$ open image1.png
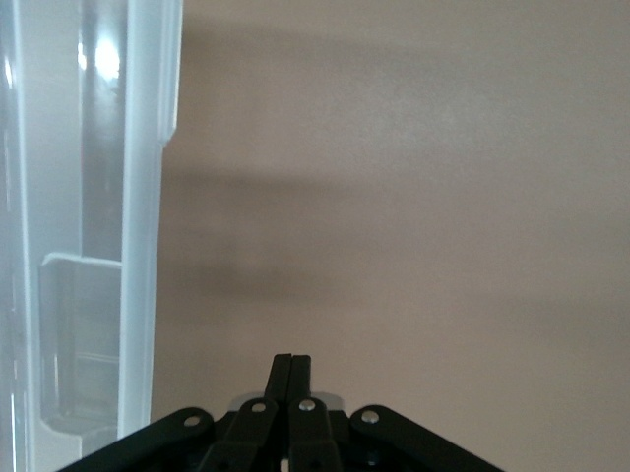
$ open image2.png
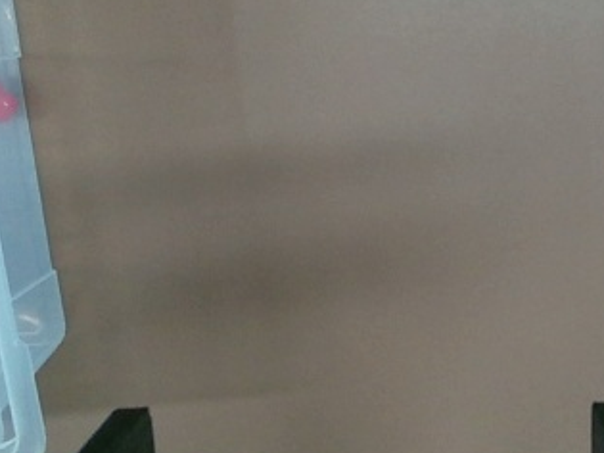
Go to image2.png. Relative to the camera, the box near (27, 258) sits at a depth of 0.678m.
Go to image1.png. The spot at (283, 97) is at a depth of 0.307m.
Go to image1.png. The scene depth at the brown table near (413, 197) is 0.321m.
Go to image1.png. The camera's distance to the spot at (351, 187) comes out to 0.322m.
